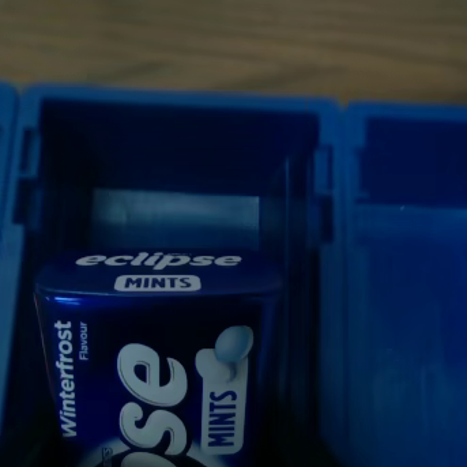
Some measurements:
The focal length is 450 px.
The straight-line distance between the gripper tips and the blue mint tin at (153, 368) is 3.8cm.
